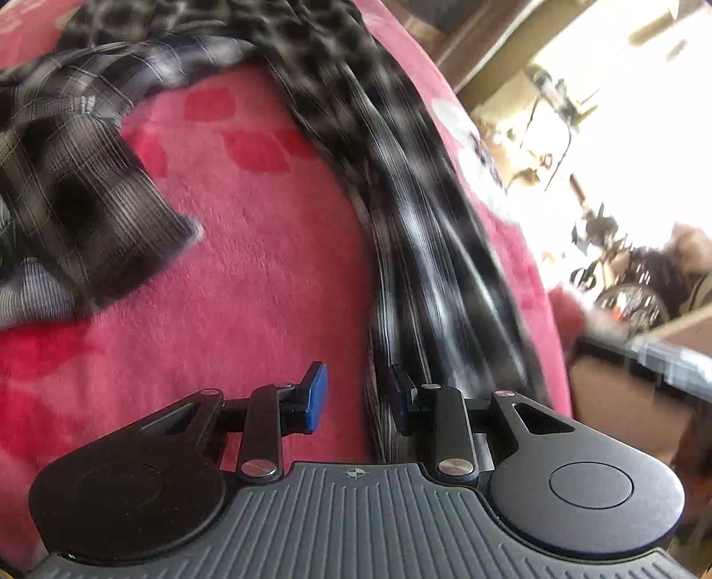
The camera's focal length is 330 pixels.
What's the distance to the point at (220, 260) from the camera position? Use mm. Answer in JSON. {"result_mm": 181}
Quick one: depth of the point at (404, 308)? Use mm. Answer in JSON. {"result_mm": 205}
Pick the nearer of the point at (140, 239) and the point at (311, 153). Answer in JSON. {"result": "point at (140, 239)"}
